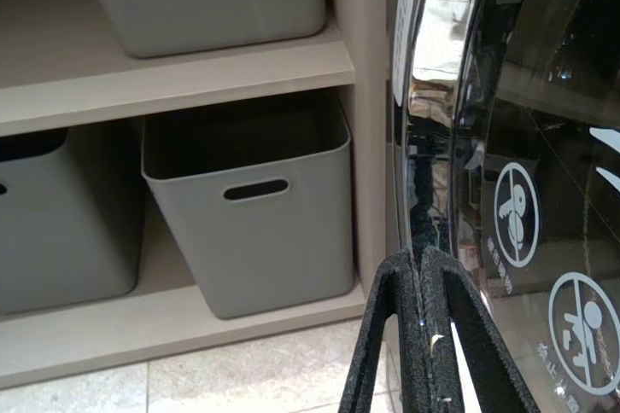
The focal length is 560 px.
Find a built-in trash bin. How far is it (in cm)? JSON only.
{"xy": [266, 145], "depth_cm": 87.9}
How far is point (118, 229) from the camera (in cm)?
85.8
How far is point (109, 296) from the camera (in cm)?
90.6
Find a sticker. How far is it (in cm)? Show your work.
Position in the image: (585, 318)
Opposite edges: (574, 272), (598, 394)
Size in the image = sqrt((598 - 574)^2 + (394 - 272)^2) = 124 px
True size ≈ 5.2 cm
Distance = focal length * true size / size in the image = 560 * 5.2 / 124 = 23.5 cm
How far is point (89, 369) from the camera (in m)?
0.86
